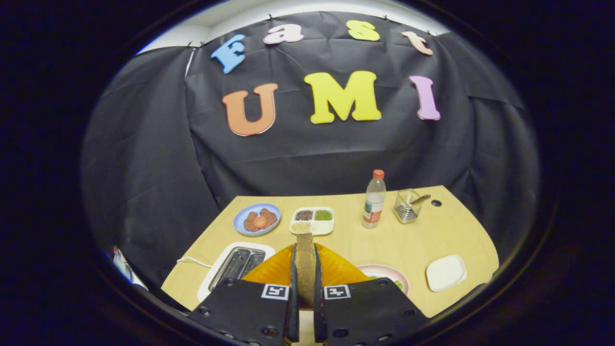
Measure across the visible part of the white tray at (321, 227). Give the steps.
Real size ≈ 15.3 cm
Edges: (291, 221), (334, 221)
Apparent size = 334 - 291 = 43 px
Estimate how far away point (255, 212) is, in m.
0.608
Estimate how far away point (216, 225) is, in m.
0.547
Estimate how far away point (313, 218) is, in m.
0.536
